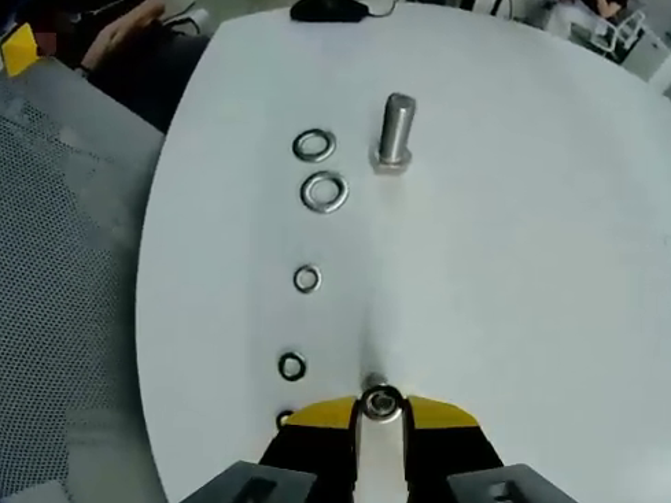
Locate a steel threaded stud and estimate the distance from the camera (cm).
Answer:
(395,130), 18.0 cm

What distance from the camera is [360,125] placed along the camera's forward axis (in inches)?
9.45

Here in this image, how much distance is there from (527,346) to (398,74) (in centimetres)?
28.7

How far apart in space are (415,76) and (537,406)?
1.092 feet

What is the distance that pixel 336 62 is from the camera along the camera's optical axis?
277mm

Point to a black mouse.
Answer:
(328, 7)

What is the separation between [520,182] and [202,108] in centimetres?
32.9

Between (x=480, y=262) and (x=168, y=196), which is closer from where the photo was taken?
(x=480, y=262)

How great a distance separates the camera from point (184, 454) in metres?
0.160

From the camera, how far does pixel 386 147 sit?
0.201 m

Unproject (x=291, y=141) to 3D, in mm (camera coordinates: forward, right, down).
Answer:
(238, -40, -95)

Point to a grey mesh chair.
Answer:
(36, 285)

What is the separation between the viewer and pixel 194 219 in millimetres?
221

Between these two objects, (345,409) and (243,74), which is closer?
(345,409)

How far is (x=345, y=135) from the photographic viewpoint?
0.237 m

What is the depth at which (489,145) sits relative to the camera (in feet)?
0.746

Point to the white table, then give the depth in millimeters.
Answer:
[544, 285], 183 millimeters

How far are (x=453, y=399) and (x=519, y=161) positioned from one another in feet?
0.708

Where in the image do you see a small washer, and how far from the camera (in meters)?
(382, 400), 0.114 meters

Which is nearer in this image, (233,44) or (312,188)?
(312,188)

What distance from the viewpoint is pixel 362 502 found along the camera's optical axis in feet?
0.470

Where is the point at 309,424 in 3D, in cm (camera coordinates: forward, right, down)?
(8.2, -1.0, 5.6)
